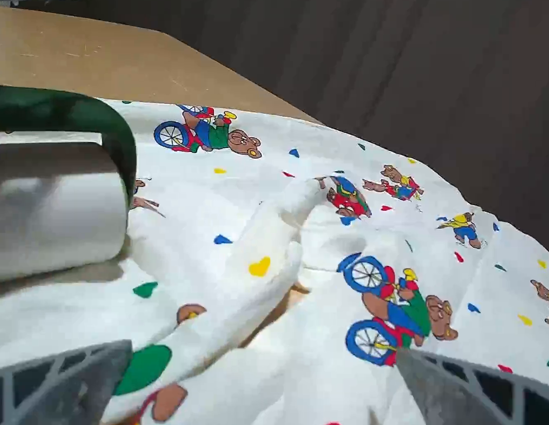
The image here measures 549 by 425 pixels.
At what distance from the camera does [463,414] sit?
80mm

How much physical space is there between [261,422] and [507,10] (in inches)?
41.45

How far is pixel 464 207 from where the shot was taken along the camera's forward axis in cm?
34.0

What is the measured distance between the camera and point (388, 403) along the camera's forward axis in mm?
135

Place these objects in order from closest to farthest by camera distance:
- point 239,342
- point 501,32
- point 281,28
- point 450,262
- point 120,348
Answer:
point 120,348 → point 239,342 → point 450,262 → point 501,32 → point 281,28

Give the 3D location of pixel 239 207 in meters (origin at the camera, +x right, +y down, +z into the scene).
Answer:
(-0.020, -0.003, 0.227)

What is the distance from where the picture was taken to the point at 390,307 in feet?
0.570

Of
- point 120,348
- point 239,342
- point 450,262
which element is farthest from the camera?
point 450,262

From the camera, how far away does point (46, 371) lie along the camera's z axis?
79 mm

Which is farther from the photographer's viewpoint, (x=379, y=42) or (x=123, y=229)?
(x=379, y=42)

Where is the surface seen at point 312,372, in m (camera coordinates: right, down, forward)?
(0.013, 0.054, 0.132)

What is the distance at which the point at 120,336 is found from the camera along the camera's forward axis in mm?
120

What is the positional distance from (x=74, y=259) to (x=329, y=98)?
3.728 ft

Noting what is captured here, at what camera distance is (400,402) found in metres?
0.138

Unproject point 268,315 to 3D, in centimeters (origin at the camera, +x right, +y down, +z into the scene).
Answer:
(-0.2, 3.9, 15.2)

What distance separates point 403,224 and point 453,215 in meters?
0.070

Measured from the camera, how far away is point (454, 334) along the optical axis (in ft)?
0.630

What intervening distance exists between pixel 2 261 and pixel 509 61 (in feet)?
3.411

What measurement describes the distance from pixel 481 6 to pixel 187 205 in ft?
3.238

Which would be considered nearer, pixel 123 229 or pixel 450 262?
pixel 123 229

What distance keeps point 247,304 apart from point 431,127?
0.988 metres

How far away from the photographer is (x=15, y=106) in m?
0.104

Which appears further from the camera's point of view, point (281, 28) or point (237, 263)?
point (281, 28)
